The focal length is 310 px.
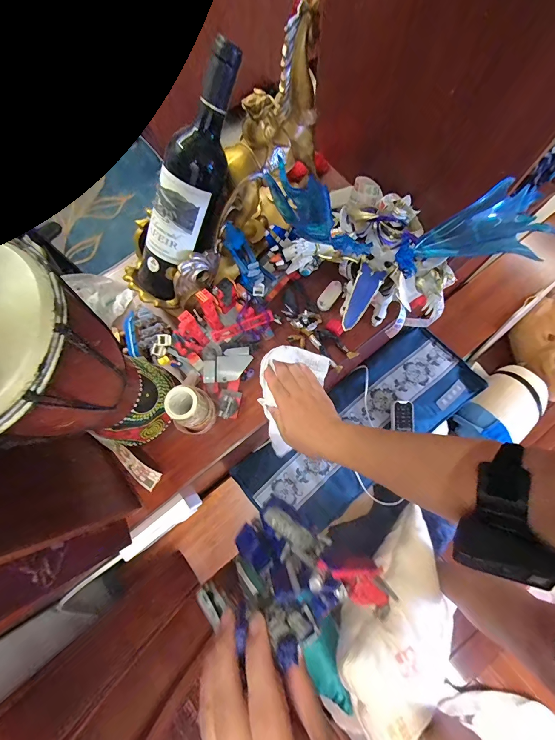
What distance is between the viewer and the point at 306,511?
2.260ft

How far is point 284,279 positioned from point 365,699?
2.529 ft

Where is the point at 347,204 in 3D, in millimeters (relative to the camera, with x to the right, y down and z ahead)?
(118, -281, 532)

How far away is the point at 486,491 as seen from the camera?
0.274 m

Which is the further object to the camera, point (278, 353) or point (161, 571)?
point (161, 571)

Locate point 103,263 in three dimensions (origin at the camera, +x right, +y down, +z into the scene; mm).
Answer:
(-958, -585, 1731)

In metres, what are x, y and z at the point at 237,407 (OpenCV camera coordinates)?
(-0.059, 0.055, 0.464)

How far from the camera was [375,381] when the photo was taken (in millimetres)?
774

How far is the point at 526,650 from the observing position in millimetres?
494

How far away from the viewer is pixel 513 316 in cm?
82.4

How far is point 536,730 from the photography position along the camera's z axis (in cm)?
74.9

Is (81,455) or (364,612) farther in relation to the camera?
(364,612)

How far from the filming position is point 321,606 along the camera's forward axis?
0.707 ft

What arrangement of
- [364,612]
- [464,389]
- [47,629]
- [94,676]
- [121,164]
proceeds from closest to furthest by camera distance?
[94,676] < [47,629] < [364,612] < [464,389] < [121,164]

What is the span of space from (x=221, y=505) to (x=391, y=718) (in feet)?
1.678

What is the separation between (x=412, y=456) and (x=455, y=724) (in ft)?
2.404

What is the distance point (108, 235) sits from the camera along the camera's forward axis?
1720 mm

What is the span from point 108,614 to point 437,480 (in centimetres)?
60.4

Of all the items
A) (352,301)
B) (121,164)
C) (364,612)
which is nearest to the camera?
(352,301)

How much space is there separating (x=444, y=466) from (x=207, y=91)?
17.79 inches

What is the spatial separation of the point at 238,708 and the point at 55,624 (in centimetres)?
56.2

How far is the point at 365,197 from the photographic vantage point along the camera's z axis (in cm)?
50.4

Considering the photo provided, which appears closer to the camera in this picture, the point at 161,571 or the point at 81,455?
the point at 81,455
